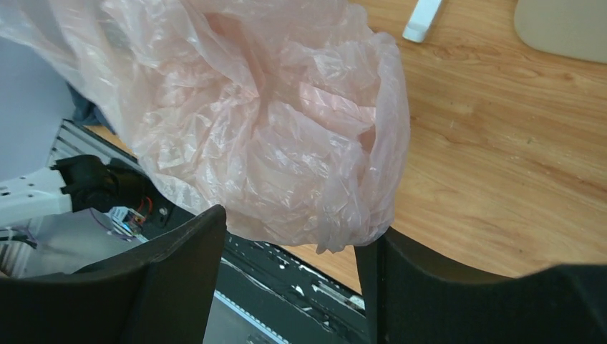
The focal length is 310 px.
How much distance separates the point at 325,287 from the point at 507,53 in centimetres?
40.9

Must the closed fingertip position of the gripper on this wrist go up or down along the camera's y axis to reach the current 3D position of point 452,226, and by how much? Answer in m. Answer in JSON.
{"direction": "down", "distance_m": 0.056}

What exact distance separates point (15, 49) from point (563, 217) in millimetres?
957

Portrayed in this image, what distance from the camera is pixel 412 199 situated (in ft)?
1.402

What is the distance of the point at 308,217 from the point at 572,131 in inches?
16.08

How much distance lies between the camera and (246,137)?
0.136 m

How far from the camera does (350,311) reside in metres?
0.445

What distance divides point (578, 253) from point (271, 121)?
0.418 metres

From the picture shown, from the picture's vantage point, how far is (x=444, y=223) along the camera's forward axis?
0.409 m

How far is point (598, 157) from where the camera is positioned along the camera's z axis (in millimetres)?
355

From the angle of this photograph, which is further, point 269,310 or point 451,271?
point 269,310

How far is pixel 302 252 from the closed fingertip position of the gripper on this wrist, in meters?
0.349

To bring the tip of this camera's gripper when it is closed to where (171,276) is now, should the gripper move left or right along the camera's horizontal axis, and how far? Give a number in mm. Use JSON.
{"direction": "left", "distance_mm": 30}

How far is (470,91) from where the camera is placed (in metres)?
0.411

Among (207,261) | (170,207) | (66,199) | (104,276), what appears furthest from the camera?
(170,207)

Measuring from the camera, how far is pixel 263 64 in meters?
0.138

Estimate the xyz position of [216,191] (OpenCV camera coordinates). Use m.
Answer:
(-0.038, 0.010, 0.140)

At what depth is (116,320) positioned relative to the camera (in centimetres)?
6.1

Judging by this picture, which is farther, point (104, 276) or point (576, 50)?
point (576, 50)

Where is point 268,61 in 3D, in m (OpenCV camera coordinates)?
(-0.014, -0.049, 0.138)

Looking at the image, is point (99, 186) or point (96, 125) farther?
point (96, 125)

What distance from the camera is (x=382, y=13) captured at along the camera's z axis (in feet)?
1.528

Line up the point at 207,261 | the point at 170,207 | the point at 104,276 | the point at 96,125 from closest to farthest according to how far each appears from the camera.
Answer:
1. the point at 104,276
2. the point at 207,261
3. the point at 170,207
4. the point at 96,125

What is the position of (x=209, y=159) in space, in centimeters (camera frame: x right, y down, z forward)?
(-4.2, -0.5, 14.1)

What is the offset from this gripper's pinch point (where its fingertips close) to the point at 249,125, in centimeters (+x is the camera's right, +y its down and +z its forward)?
(-1.7, -3.9, -1.2)

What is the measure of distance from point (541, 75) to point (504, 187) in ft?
0.483

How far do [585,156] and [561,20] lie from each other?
0.556 ft
